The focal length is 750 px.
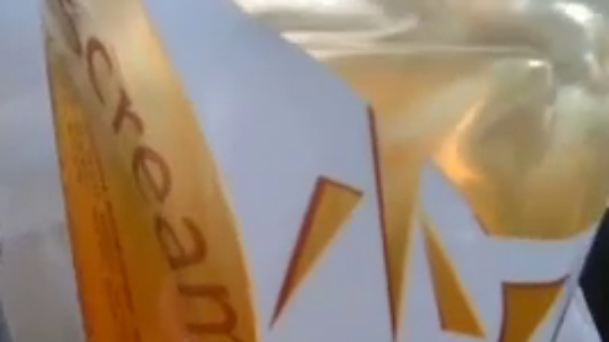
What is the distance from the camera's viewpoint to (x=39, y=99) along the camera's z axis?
212 mm

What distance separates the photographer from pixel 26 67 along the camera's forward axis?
8.21 inches

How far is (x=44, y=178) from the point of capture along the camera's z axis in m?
0.218

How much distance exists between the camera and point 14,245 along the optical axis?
0.216 m
